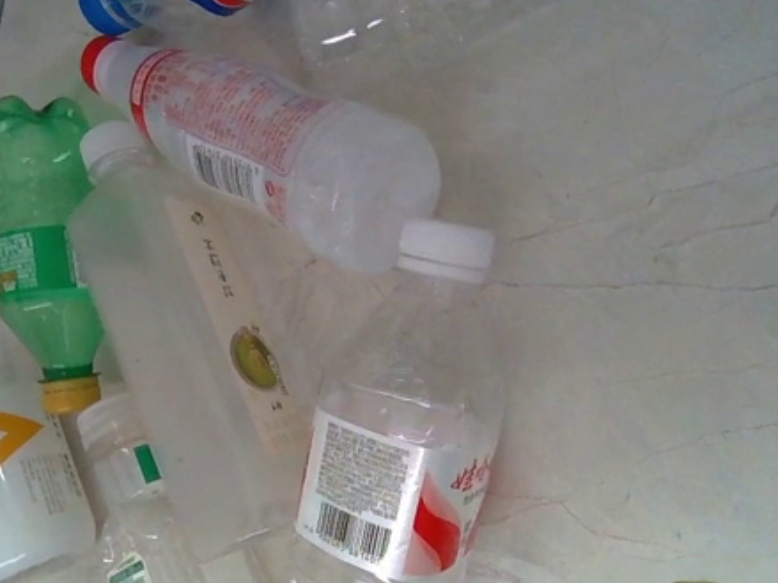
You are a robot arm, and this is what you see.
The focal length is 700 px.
Operator: The green bottle is the target. Which way does the white cap at pixel x=438, y=248 have to move in the image to reach it, right or left?
Robot: left
Operator: If the white cap at pixel x=438, y=248 were pushed to the green bottle, would it move closer to the viewer or farther from the viewer?
Robot: farther
Operator: From this view, does the white cap at pixel x=438, y=248 appear wider than 0.041 m?
Robot: no
Operator: Which way does the white cap at pixel x=438, y=248 have to go in the picture to reach the green bottle? Up or down?
Robot: up
